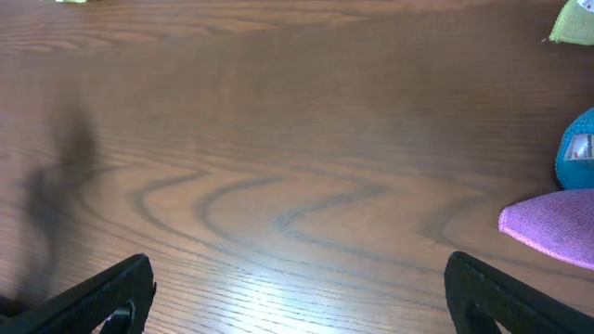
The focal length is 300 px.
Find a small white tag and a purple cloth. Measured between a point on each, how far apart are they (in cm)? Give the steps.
Small white tag: at (578, 152), depth ≈ 22.8 cm
Purple cloth: at (548, 222), depth ≈ 21.9 cm
Difference in the image plane ≈ 6.0 cm
Depth difference = 22.8 - 21.9 = 0.9 cm
Total distance = √(difference in the image plane² + depth difference²) = √(6.0² + 0.9²) = 6.1 cm
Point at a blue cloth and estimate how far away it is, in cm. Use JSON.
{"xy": [574, 171], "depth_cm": 22.8}
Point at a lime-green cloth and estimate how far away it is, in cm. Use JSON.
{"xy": [574, 24], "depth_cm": 24.0}
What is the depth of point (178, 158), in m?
0.357
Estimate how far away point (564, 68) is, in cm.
24.9
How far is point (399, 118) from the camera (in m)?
0.285
